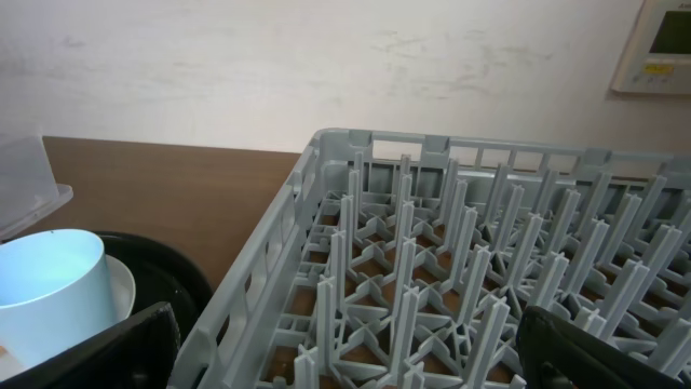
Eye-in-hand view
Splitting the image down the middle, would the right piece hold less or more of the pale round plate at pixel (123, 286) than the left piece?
Less.
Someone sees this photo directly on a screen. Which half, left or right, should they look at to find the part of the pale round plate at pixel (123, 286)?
Left.
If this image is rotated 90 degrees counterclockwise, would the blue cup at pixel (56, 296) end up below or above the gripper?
Below.
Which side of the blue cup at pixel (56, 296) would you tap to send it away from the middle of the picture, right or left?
Right.
